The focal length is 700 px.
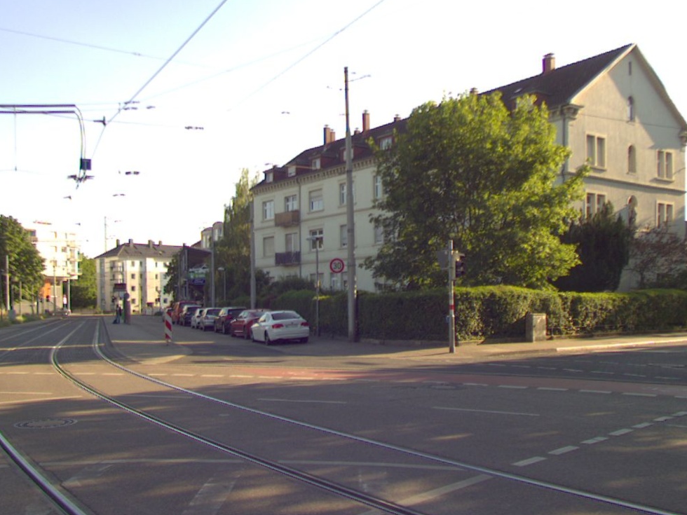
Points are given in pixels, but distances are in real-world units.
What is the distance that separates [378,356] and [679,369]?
8.80m

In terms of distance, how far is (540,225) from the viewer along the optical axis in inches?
1159

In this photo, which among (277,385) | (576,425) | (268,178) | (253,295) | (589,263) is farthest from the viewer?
(268,178)

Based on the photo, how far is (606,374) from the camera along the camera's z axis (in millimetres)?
15698

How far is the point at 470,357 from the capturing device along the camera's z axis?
867 inches

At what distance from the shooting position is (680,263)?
45558 mm

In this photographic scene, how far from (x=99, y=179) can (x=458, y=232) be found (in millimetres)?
16334

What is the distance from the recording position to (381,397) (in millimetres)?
11349

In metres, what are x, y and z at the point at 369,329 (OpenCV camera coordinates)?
(0.97, 2.66, 26.51)

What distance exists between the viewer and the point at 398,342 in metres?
25.4

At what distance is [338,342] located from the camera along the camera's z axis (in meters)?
29.5

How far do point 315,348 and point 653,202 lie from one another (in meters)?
32.8

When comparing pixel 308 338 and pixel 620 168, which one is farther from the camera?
pixel 620 168

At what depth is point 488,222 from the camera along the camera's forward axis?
29160mm

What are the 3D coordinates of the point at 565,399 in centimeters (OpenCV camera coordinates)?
(347, 219, 1120)

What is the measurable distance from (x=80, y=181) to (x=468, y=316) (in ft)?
44.4

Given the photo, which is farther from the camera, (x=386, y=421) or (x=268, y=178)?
(x=268, y=178)

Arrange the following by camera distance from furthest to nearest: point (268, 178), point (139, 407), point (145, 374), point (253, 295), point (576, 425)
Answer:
point (268, 178) > point (253, 295) > point (145, 374) > point (139, 407) > point (576, 425)

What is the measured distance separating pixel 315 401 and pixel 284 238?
186 feet

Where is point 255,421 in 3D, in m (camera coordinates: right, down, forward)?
(-1.15, 2.08, 8.94)

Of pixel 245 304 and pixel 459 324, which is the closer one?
pixel 459 324

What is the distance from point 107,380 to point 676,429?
1066 centimetres

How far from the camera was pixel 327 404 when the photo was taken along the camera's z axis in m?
10.4
